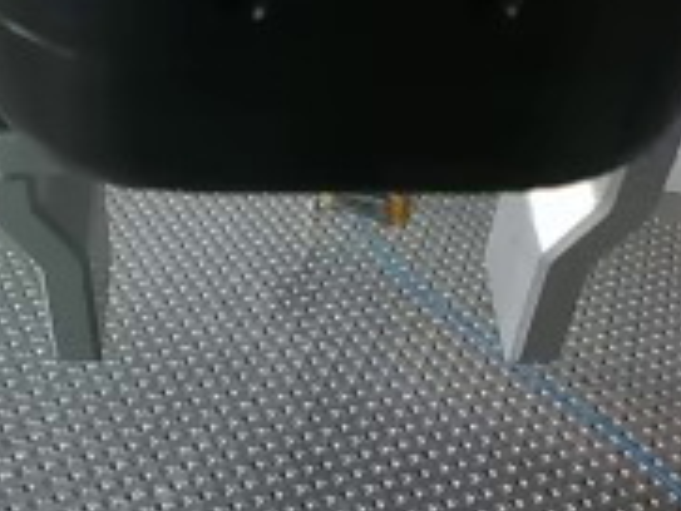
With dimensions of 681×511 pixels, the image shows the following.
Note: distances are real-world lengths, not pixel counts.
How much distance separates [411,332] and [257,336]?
0.389 feet

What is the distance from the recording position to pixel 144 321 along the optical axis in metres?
0.83

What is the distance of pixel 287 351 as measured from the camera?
0.83 meters

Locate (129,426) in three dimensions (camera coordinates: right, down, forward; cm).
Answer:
(-13.7, 11.2, 73.4)

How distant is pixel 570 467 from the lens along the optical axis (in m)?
0.77

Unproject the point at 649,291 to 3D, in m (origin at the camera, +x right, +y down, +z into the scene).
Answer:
(0.251, 0.030, 0.971)

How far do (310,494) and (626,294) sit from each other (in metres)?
0.37

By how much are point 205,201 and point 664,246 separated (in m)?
0.40

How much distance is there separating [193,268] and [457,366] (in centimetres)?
22.0

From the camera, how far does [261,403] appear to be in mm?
774

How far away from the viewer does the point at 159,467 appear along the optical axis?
0.71m

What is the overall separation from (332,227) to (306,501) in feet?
1.10

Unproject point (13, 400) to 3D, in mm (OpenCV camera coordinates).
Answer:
(-217, 96, 739)

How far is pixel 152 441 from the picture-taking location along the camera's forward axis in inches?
28.58

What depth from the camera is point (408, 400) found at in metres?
0.80

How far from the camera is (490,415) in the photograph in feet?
2.63

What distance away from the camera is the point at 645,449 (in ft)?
2.62

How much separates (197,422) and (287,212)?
292 millimetres
